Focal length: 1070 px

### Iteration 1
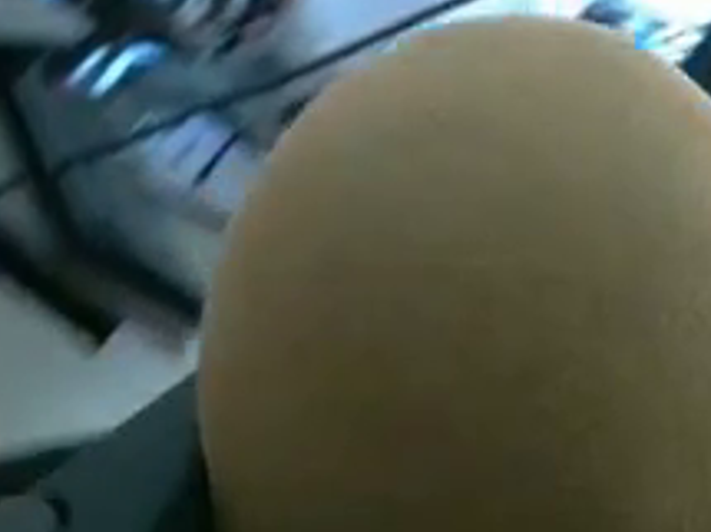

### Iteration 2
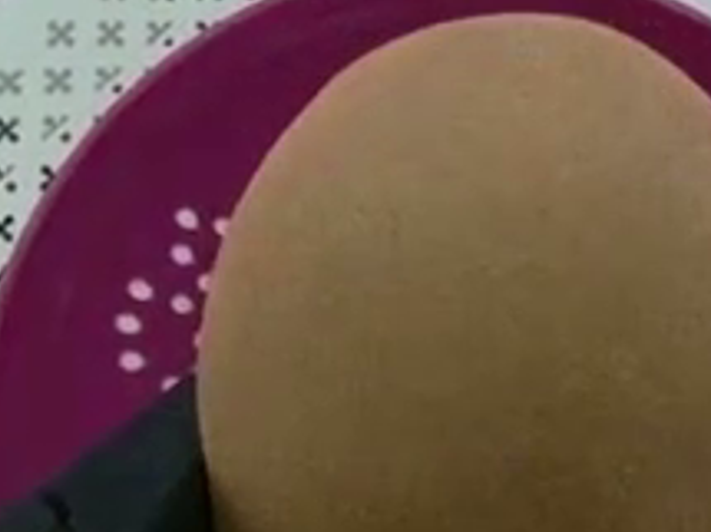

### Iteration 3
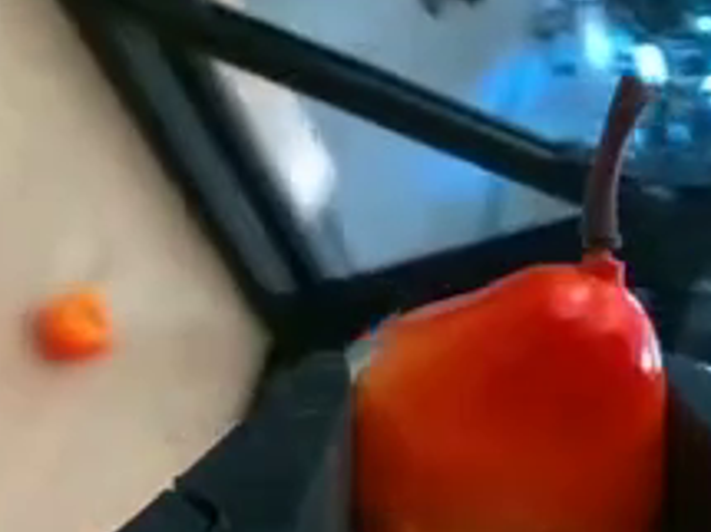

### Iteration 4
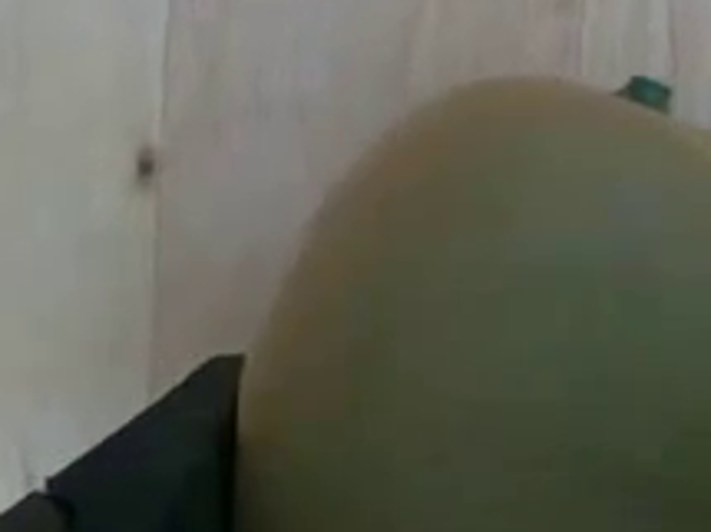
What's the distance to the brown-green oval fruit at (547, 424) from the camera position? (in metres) 0.078 meters.
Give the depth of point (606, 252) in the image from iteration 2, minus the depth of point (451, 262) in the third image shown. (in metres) -0.499 meters.
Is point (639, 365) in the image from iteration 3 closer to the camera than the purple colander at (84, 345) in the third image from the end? Yes.
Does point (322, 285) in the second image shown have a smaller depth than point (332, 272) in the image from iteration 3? Yes.
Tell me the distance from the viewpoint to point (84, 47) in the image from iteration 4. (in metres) 0.120 meters.
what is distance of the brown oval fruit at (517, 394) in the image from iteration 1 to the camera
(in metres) 0.071 meters.
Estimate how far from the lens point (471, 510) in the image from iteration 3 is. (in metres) 0.091 meters.
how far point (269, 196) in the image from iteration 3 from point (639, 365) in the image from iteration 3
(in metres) 0.506 meters.
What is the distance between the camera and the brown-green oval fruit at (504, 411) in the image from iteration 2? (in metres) 0.074 meters.
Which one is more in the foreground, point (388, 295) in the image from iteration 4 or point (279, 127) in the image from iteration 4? Point (388, 295) in the image from iteration 4.
